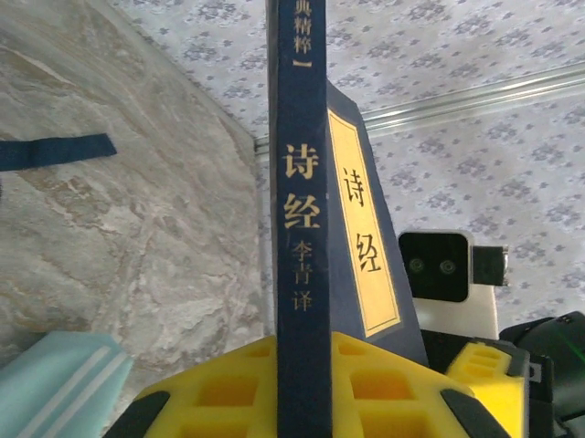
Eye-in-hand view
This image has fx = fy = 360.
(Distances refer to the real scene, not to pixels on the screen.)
[request] Between the spot at (186, 224) and the spot at (14, 209), how far is it?
[reply] 227 mm
[request] Does the loose dark strap fall at a range of less than 500 mm from the camera? Return a boolean.
[reply] True
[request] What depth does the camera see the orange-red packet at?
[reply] Not in the image
[request] In three-dimensional space, how far apart are the spot at (516, 75) and the spot at (535, 239)?
[reply] 302 mm
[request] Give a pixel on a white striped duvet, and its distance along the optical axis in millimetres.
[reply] Not in view
